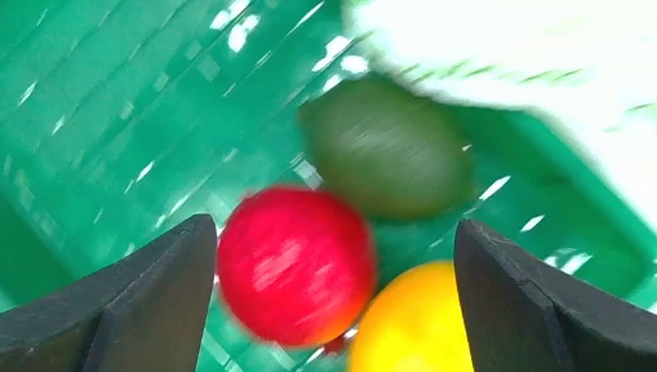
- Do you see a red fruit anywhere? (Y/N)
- Y
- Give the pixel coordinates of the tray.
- (98, 69)
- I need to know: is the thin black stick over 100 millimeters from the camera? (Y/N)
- I don't see the thin black stick anywhere in the frame.
